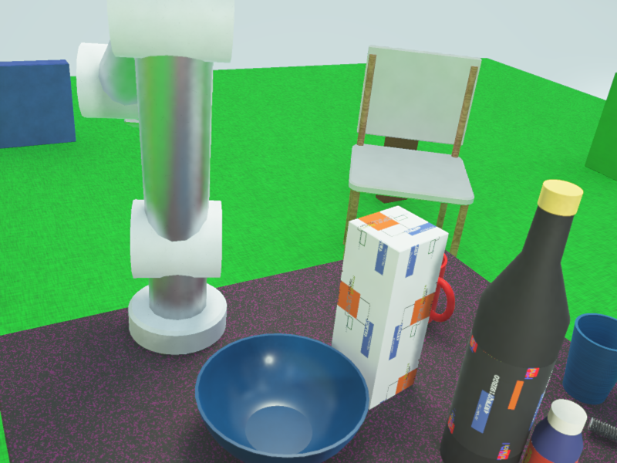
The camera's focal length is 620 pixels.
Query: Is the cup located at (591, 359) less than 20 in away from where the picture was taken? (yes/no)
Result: no
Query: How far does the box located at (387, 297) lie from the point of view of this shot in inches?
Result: I'd estimate 23.9 in.
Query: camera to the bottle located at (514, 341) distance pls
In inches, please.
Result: It's 20.4 in away.
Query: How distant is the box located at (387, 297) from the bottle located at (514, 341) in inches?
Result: Somewhere around 5.2 in.
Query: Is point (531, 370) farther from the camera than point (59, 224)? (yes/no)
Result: no
